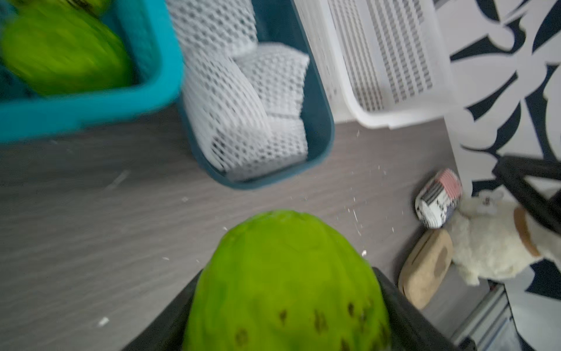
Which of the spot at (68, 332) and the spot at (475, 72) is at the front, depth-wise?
In the comparison between the spot at (68, 332) and the spot at (475, 72), the closer to the camera is the spot at (68, 332).
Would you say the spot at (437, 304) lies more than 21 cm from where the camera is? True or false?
True
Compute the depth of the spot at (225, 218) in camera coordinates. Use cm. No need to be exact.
The spot at (225, 218) has a depth from the camera of 23 cm.
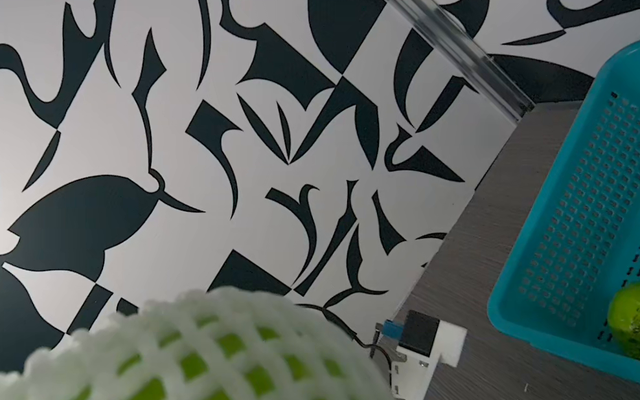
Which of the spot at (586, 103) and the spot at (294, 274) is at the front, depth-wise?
In the comparison between the spot at (586, 103) and the spot at (294, 274), the closer to the camera is the spot at (586, 103).
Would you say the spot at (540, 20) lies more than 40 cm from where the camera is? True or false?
True
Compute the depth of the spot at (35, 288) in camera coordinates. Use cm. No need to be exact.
The spot at (35, 288) has a depth from the camera of 59 cm.
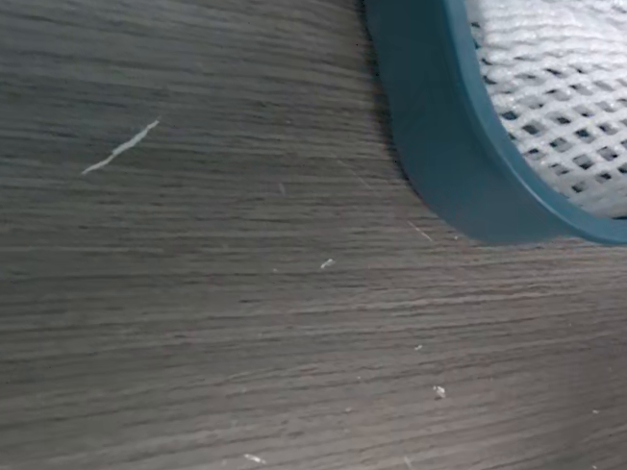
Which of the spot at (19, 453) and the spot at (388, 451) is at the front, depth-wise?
In the comparison between the spot at (19, 453) and the spot at (388, 451), the closer to the camera is the spot at (19, 453).
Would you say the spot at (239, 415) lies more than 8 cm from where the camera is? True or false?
True
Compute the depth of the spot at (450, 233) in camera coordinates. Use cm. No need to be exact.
The spot at (450, 233) has a depth from the camera of 22 cm.
